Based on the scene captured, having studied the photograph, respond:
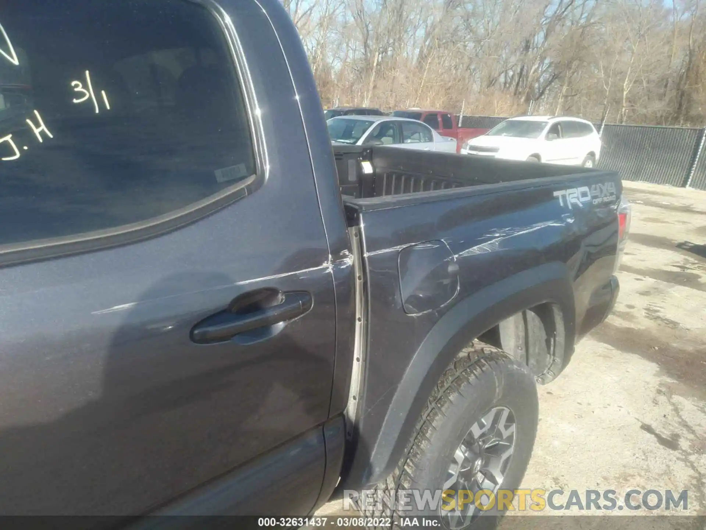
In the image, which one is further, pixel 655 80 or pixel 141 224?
pixel 655 80

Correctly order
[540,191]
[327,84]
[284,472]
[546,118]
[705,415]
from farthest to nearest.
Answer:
[327,84]
[546,118]
[705,415]
[540,191]
[284,472]

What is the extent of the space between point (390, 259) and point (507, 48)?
3981 cm

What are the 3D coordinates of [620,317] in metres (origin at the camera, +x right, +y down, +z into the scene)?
(2.55, 0.50, 4.71)

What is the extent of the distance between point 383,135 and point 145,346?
9784 millimetres

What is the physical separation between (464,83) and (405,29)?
5032 millimetres

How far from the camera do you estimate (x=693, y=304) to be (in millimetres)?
5062

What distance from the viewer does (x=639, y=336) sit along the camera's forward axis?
171 inches

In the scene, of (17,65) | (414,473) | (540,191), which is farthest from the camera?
(540,191)

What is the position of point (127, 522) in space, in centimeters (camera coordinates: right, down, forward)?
(-53, 61, 117)

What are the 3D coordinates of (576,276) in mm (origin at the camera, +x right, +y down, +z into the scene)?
(1091, 57, 2416)

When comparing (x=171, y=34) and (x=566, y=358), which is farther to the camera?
(x=566, y=358)

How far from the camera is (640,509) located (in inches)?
96.7

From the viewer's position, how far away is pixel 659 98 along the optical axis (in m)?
26.3

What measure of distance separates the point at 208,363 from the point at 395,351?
619 mm

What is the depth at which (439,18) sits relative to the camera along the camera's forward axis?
31625mm

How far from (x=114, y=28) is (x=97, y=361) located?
779 mm

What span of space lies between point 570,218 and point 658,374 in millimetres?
2165

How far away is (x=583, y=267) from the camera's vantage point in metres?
2.46

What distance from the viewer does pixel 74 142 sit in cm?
111

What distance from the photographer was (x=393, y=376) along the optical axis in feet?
5.20

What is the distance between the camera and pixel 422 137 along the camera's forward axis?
11062mm

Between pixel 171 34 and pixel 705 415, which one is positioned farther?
pixel 705 415
